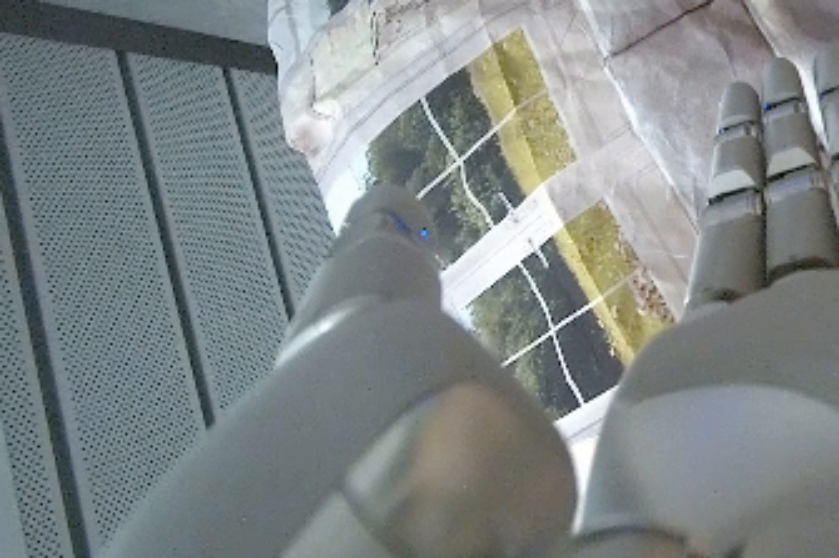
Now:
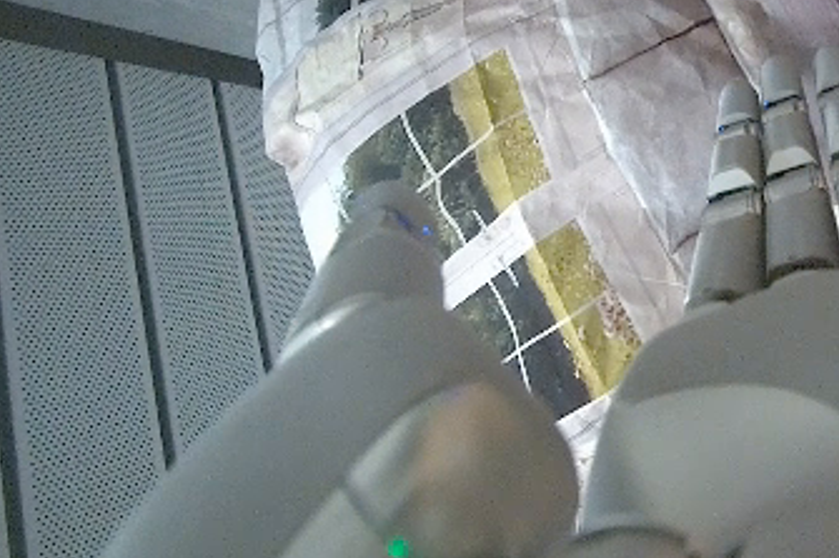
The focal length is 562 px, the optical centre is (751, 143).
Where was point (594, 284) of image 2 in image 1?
[625, 263]
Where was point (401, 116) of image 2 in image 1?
[421, 100]
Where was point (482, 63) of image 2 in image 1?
[499, 44]
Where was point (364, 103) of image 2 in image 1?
[383, 89]
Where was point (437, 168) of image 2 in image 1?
[460, 152]
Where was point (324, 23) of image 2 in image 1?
[335, 8]
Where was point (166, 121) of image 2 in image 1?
[184, 111]
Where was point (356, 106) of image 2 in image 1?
[375, 91]
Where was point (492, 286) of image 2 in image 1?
[522, 268]
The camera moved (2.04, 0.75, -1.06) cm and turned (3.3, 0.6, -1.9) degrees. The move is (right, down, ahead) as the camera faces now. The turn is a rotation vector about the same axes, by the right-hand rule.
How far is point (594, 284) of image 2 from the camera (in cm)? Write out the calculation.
In image 1: (625, 263)
Lens distortion: small, but non-square pixels can throw off triangulation
Depth by eye ~ 53.4 cm
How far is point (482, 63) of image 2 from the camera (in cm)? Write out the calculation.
In image 1: (499, 44)
Lens distortion: small, but non-square pixels can throw off triangulation
Depth by eye ~ 58.3 cm
